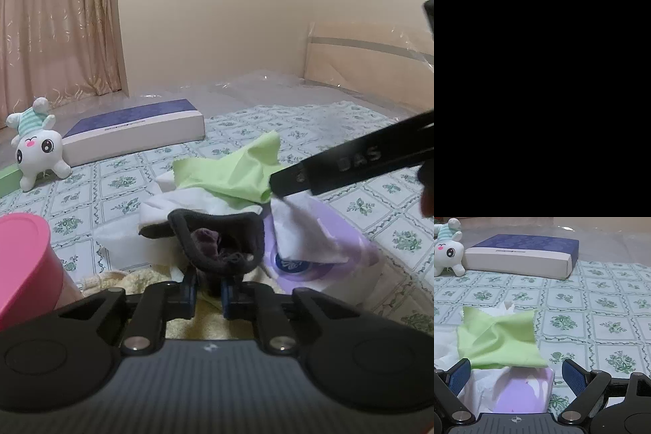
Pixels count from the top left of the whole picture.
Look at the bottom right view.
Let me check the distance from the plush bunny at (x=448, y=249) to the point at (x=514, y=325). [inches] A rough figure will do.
18 inches
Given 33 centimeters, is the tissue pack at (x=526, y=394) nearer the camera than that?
Yes
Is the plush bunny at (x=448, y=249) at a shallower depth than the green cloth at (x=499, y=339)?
No
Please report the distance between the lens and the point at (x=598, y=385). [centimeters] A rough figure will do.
9 centimeters
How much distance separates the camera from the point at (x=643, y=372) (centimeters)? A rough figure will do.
27 centimeters
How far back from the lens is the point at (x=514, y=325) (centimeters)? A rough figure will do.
19 centimeters
